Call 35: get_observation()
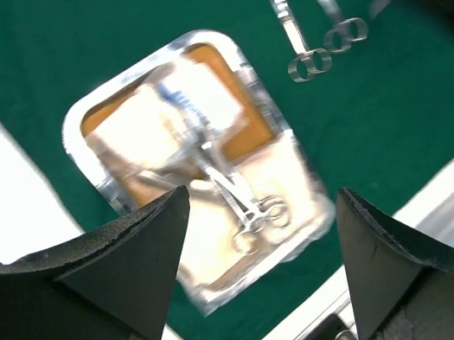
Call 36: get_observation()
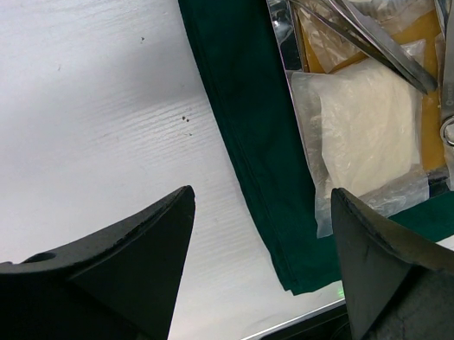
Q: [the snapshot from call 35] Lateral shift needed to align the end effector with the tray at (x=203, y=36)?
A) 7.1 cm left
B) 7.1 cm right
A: A) 7.1 cm left
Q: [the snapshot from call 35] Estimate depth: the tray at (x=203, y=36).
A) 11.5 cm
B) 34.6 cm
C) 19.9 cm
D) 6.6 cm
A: B) 34.6 cm
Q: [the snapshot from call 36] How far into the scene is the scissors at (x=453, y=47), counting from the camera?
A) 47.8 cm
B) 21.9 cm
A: B) 21.9 cm
